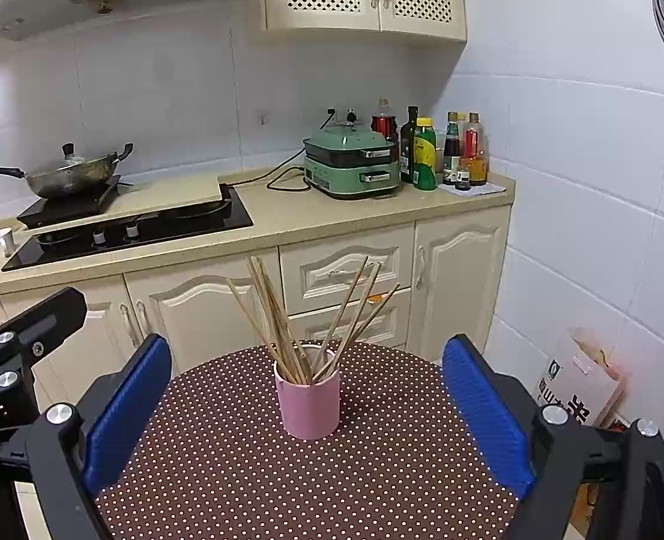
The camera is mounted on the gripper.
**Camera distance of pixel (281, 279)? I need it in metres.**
0.959 m

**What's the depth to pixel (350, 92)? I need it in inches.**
53.1 in

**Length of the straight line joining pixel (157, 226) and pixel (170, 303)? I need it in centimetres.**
22.8 cm

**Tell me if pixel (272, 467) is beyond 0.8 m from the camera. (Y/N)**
N

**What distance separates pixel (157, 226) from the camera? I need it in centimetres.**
93.9 cm

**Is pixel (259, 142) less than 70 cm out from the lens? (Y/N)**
N

